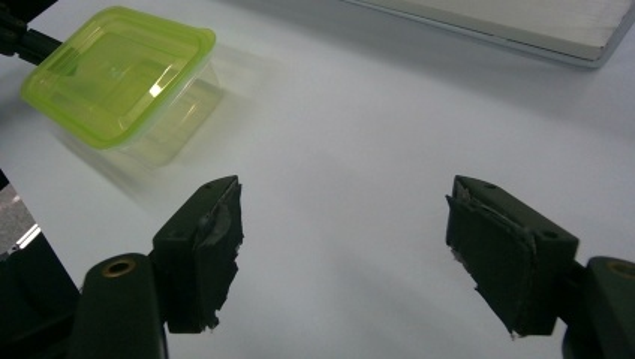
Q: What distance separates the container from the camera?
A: 10 inches from the camera.
